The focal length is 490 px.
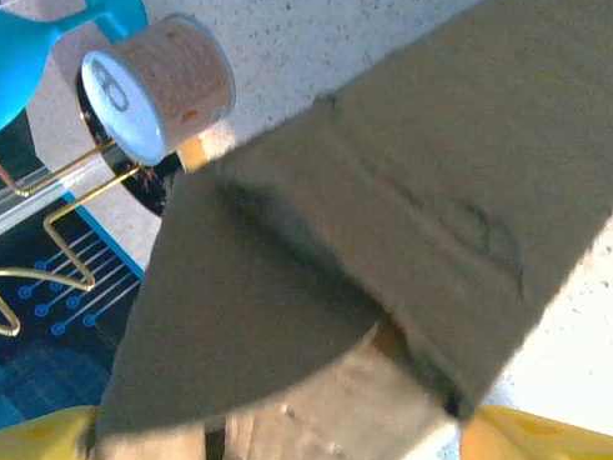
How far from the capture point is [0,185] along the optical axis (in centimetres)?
68.0

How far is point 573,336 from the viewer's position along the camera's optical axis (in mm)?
257

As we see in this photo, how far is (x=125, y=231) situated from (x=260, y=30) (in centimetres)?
42.8

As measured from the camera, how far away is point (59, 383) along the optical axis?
25.34 inches

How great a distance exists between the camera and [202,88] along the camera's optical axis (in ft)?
0.974

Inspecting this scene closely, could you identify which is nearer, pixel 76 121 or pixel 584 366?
pixel 584 366

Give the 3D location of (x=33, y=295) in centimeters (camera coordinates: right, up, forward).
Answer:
(-39.7, -9.5, 68.0)

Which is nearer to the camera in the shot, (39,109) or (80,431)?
(80,431)

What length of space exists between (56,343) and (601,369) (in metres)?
0.655

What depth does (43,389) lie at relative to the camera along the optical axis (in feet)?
2.077

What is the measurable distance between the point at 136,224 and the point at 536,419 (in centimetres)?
56.0

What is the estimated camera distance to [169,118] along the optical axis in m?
0.283

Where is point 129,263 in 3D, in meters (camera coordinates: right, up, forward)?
(-0.275, -0.051, 0.740)

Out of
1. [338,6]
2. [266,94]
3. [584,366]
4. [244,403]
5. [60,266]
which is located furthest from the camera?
[60,266]

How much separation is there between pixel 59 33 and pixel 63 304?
18.90 inches

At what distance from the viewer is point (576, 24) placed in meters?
0.130

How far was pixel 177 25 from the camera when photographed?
29.7cm

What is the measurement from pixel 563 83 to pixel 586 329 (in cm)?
17.6

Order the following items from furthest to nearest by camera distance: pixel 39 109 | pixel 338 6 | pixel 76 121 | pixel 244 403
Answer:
pixel 39 109 → pixel 76 121 → pixel 338 6 → pixel 244 403

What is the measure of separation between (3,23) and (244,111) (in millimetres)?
152

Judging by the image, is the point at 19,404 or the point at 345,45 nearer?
the point at 345,45

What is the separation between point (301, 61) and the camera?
26.9 cm

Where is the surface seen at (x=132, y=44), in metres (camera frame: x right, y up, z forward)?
(-0.100, 0.107, 0.280)
